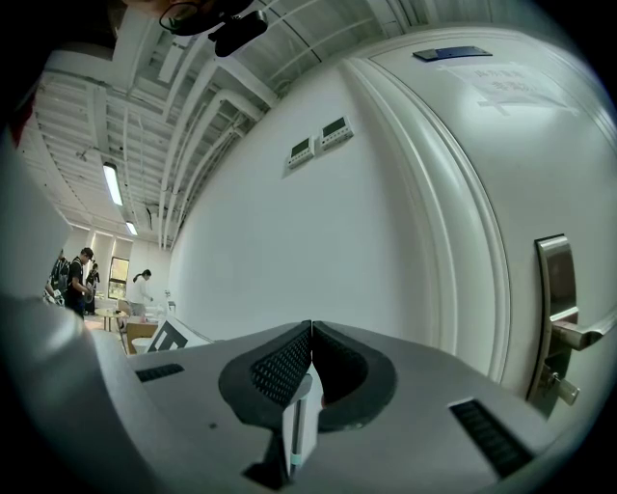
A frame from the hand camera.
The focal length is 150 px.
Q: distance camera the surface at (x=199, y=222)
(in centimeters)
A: 110.3 cm
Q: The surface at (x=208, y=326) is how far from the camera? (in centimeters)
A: 54.4 cm
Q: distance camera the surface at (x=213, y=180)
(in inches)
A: 46.0 in
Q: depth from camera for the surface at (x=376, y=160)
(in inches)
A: 9.6 in
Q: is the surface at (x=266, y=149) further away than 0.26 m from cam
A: yes
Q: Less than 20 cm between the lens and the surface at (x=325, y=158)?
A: no
